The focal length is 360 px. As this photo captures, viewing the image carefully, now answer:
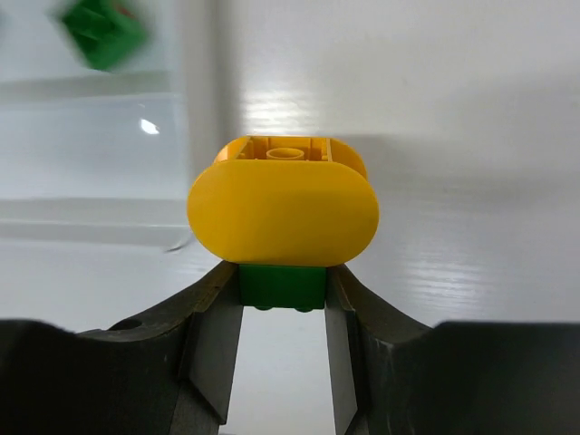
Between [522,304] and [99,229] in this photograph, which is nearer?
[522,304]

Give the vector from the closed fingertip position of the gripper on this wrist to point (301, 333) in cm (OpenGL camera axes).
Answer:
(0.8, -6.1, -9.1)

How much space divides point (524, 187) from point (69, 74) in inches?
11.19

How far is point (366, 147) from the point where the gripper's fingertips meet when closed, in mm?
92

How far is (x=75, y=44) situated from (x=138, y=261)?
5.55 inches

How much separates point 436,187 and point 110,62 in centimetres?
19.6

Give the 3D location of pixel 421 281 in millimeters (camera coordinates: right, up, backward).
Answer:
(75, -40, -215)

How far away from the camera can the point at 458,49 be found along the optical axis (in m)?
0.184

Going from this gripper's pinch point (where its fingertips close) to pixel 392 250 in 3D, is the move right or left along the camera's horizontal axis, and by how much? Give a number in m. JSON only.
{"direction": "right", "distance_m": 0.063}

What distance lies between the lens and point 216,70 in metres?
0.208

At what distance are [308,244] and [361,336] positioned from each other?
50 millimetres

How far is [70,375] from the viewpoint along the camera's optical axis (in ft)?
0.133

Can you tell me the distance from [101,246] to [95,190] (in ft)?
0.138

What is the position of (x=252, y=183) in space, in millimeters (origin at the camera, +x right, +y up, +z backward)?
(-14, 9, -106)

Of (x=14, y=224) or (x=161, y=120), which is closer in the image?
(x=161, y=120)

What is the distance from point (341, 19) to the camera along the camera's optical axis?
0.192 m

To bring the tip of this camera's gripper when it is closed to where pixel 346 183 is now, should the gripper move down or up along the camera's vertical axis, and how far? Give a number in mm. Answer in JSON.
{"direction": "up", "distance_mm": 28}

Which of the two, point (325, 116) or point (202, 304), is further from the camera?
point (325, 116)

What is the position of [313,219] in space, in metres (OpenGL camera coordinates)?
(0.005, -0.002, -0.111)

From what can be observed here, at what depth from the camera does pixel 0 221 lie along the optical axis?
265 mm

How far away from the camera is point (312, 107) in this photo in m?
0.205

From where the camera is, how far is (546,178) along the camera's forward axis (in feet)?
0.619

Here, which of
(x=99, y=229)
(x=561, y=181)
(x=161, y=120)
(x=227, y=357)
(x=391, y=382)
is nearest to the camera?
(x=391, y=382)

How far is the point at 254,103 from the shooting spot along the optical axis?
21.2cm

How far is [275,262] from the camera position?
11.9 cm

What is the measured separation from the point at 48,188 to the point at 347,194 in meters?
0.242

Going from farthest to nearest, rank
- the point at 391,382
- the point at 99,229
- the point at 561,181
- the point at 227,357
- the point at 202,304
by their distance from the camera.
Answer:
the point at 99,229 → the point at 561,181 → the point at 227,357 → the point at 202,304 → the point at 391,382
